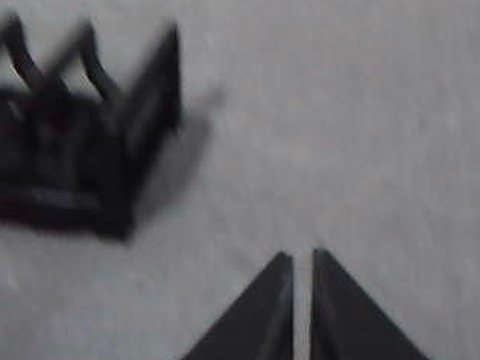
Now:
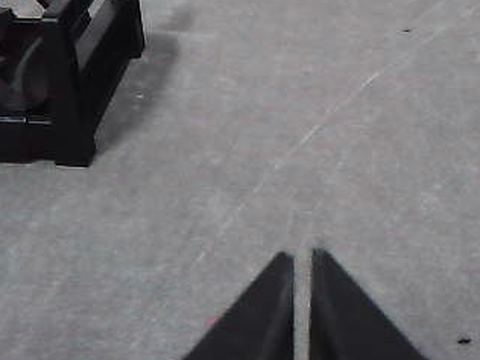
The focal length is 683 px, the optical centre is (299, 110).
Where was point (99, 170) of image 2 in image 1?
[136, 247]
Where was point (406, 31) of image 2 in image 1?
[421, 121]
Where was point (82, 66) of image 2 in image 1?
[130, 151]
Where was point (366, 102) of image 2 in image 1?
[379, 194]
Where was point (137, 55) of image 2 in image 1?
[173, 129]
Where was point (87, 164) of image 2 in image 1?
[125, 239]
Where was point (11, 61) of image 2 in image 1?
[64, 138]
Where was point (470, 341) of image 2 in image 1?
out of view
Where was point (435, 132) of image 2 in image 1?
[439, 229]
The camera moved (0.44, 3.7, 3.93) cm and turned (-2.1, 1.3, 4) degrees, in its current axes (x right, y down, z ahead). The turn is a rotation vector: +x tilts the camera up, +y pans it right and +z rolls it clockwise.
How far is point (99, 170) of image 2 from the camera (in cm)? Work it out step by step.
Same point in image 1: (136, 247)
Lens distortion: small
Corrected for the turn = (136, 247) rotated by (2.1, -1.3, -4) degrees = (130, 233)
Parallax in y = 233 - 170 = 63 px
Pixels from centre = 233 - 110 = 123 px
Depth = (focal length * move down - pixels from centre * move ahead) / parallax = (683 * 3.7 - 123 * 3.93) / 63 = (2527.1 - 483.39) / 63 = 2043.71 / 63 = 32.4 cm
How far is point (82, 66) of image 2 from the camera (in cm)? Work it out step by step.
Same point in image 1: (130, 151)
Lens distortion: small
Corrected for the turn = (130, 151) rotated by (2.1, -1.3, -4) degrees = (116, 138)
Parallax in y = 138 - 66 = 72 px
Pixels from centre = 138 - 110 = 28 px
Depth = (focal length * move down - pixels from centre * move ahead) / parallax = (683 * 3.7 - 28 * 3.93) / 72 = (2527.1 - 110.04) / 72 = 2417.06 / 72 = 33.6 cm
